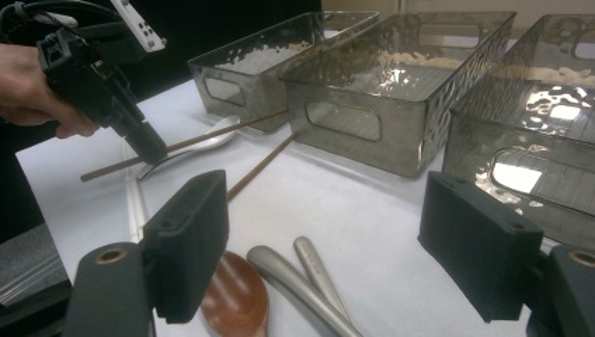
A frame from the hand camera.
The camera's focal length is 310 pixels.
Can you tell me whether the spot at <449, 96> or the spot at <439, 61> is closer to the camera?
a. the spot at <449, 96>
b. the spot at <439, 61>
a. the spot at <449, 96>
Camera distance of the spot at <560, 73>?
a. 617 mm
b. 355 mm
b. 355 mm
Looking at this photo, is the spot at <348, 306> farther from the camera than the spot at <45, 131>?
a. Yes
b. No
b. No
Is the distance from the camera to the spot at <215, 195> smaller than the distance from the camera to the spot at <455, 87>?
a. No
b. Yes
b. Yes
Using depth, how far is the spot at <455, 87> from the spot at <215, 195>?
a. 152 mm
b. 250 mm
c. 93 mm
b. 250 mm
